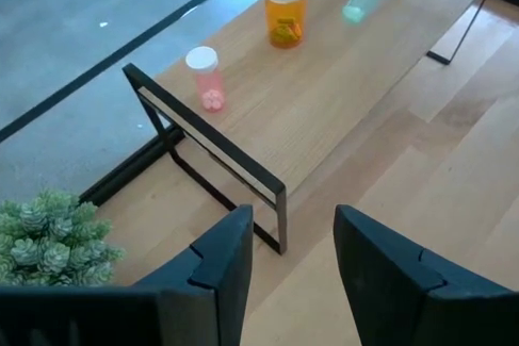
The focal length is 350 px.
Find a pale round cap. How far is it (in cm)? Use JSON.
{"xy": [200, 58], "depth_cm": 28.8}
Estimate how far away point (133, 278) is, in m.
0.410
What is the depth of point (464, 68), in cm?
53.5
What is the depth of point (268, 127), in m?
0.324
